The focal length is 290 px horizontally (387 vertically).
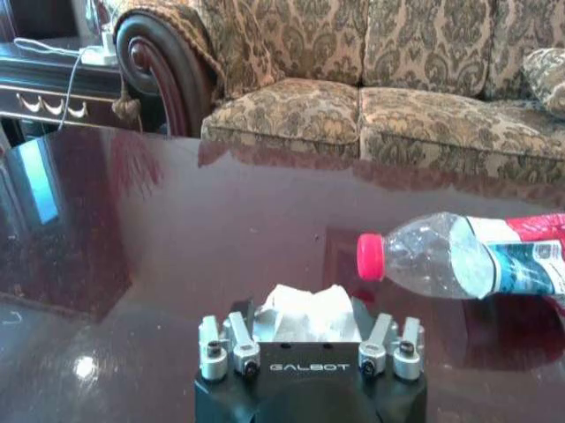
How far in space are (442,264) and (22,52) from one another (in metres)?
1.739

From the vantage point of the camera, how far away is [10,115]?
4.381ft

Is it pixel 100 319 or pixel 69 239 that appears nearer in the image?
pixel 100 319

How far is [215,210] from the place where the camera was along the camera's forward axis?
1.328ft

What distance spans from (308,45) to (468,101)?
733 millimetres

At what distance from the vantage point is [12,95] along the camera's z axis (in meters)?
1.285

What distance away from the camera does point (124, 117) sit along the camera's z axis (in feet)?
3.601

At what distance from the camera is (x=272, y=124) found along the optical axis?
96.0cm

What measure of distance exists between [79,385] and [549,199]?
65.7 cm

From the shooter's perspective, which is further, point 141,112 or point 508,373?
point 141,112

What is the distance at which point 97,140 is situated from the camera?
567mm

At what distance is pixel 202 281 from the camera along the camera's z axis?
0.992 ft

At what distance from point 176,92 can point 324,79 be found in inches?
28.97

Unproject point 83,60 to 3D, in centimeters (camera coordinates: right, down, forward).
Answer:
(-83.0, -48.0, 116.6)

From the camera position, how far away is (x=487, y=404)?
0.213 metres

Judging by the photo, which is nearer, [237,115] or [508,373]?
[508,373]

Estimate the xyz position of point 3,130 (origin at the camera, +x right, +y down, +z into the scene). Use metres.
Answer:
(-1.390, -0.317, 1.408)

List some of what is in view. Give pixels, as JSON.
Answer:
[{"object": "crumpled white paper scrap", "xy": [308, 312]}]
